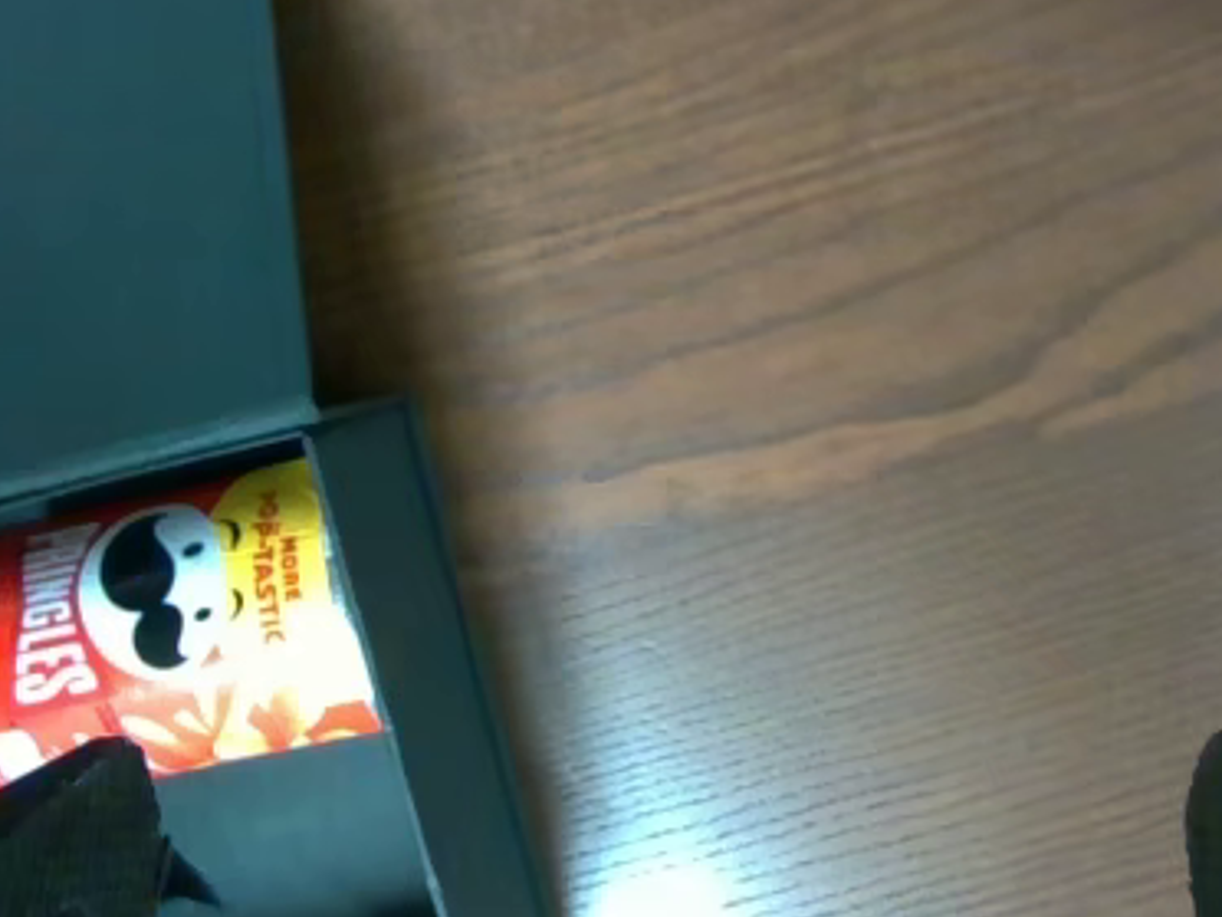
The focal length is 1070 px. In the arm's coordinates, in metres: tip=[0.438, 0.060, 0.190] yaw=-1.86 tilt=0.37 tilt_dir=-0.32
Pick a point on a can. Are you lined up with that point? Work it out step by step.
Can: pixel (136, 622)
Spot straight below the gripper: (652, 507)
Offset right in the image ~ -0.109 m
Offset up in the image ~ -0.016 m
Image right, in the arm's axes = (cos(yaw), sin(yaw)) = (cos(-1.86), sin(-1.86)) = (-0.285, -0.958)
Image up, in the arm's axes = (-sin(yaw), cos(yaw)) = (0.958, -0.285)
Move = offset right * image right + offset up * image up = -0.109 * (-0.285, -0.958) + (-0.016) * (0.958, -0.285) = (0.016, 0.109) m
New position = tip + move = (0.438, 0.060) + (0.016, 0.109) = (0.454, 0.169) m
Distance to move = sqrt(0.016**2 + 0.109**2) = 0.110 m
Lined up (within 0.02 m)? 0.110 >= 0.02, so no
